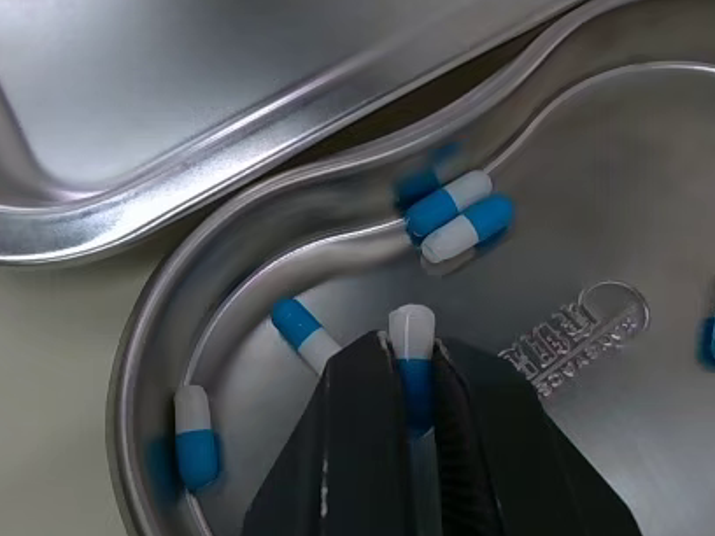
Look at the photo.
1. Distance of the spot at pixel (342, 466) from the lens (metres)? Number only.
0.069
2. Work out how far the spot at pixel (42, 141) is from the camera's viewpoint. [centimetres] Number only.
17.1
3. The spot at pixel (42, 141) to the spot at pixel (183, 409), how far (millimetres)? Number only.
83
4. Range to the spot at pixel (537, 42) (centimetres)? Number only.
14.8
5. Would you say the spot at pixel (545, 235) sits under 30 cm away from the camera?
Yep.
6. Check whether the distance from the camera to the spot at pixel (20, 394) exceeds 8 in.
Nope.
